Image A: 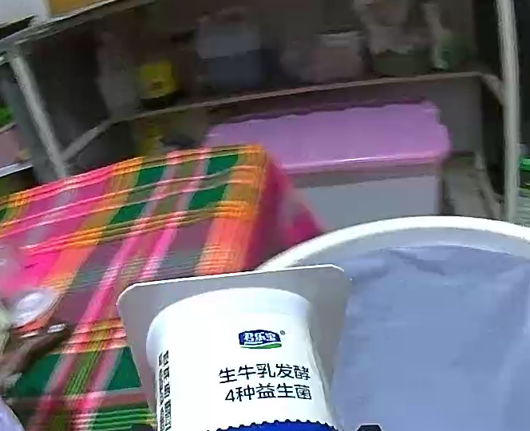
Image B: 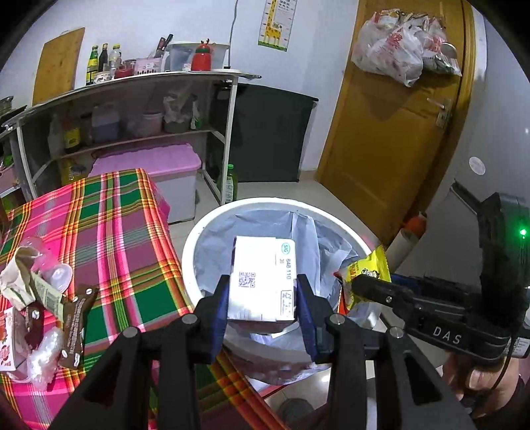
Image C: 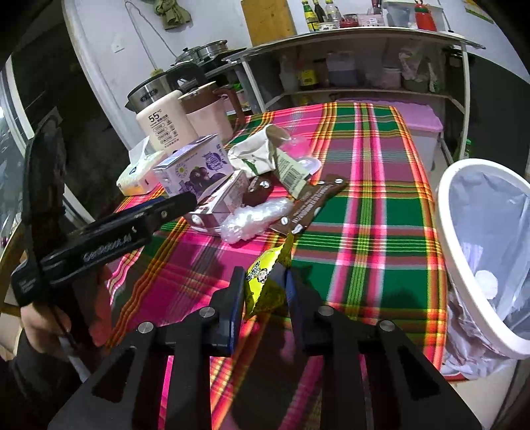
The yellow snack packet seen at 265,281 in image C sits 99 millimetres from the camera.
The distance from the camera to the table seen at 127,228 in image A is 406 millimetres.
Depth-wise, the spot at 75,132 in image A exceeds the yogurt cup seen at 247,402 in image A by 1098 millimetres.
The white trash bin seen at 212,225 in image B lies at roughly 258 millimetres from the camera.
